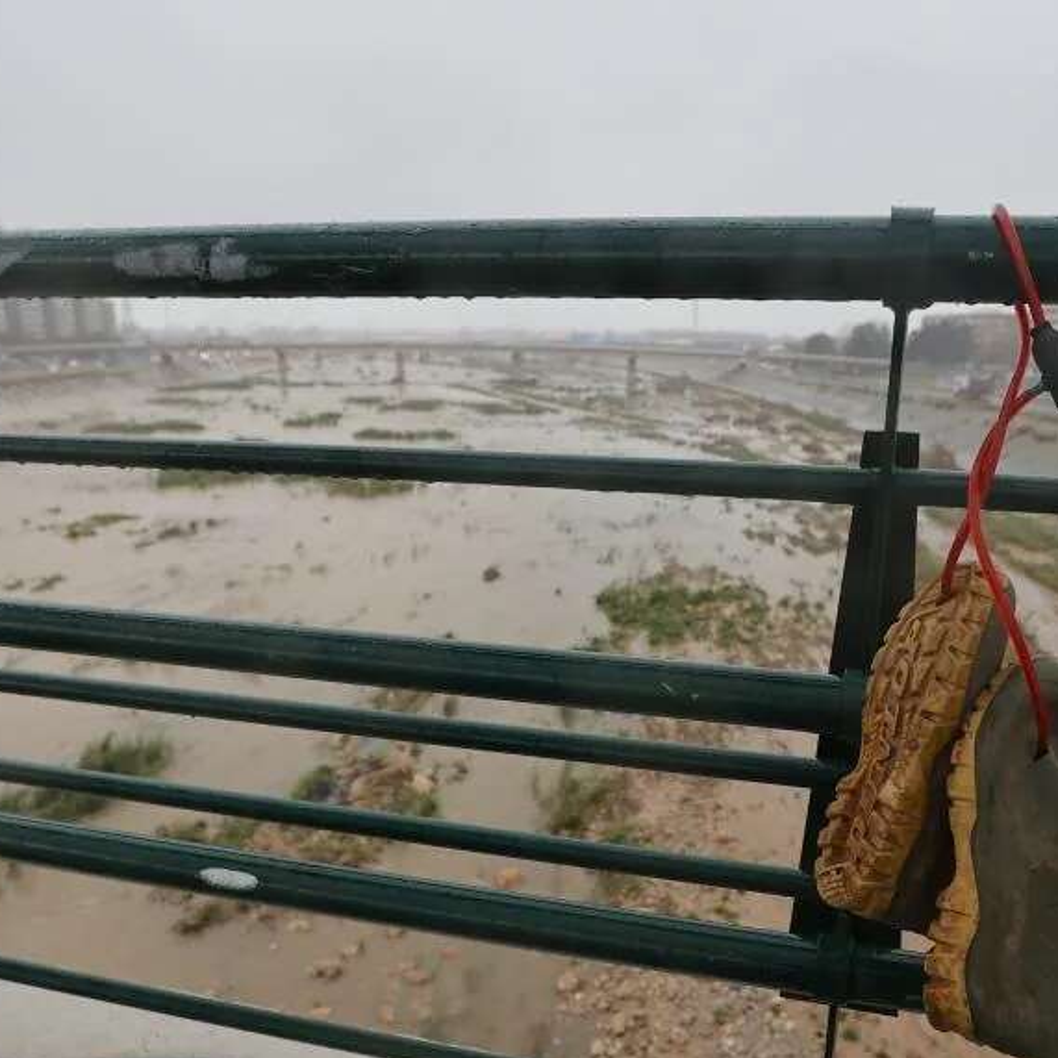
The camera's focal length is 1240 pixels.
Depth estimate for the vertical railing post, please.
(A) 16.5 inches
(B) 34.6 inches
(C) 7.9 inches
(B)
